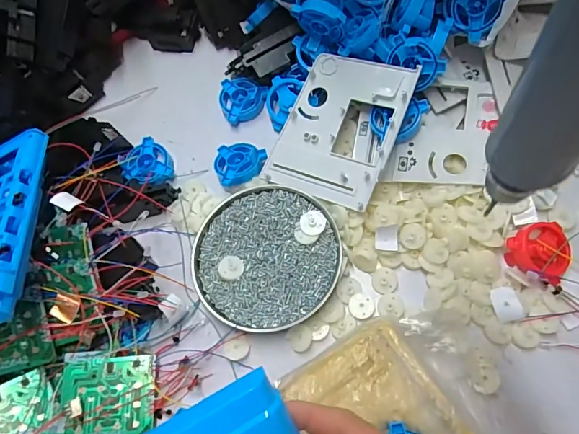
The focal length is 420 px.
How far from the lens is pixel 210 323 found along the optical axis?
395 mm

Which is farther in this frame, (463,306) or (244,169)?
(244,169)

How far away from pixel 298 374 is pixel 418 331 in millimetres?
105

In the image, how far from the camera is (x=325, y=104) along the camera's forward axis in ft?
1.374

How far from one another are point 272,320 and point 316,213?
10.4 cm

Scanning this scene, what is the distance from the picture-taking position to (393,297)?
368 millimetres

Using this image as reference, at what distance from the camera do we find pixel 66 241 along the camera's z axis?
38.2cm

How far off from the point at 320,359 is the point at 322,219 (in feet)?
0.398

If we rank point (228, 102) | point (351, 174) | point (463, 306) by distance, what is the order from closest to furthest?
point (463, 306), point (351, 174), point (228, 102)

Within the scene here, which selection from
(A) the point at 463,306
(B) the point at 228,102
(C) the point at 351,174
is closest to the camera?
(A) the point at 463,306

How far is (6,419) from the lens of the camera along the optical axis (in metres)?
0.359

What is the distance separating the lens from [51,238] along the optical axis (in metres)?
0.382

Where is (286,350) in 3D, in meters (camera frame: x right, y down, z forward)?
(-0.002, 0.119, 0.372)

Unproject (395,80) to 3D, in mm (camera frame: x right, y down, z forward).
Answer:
(100, -128, 386)

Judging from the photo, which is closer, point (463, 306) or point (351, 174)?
point (463, 306)

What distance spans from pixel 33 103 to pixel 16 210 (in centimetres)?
16.2

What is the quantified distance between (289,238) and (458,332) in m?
0.167

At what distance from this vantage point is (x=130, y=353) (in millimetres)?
382

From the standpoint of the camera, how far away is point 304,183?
0.408 m

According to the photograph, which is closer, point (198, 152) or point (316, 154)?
point (316, 154)

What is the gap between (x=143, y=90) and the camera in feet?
1.656

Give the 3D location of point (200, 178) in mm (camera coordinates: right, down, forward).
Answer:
(-94, -41, 454)

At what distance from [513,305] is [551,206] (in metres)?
0.104
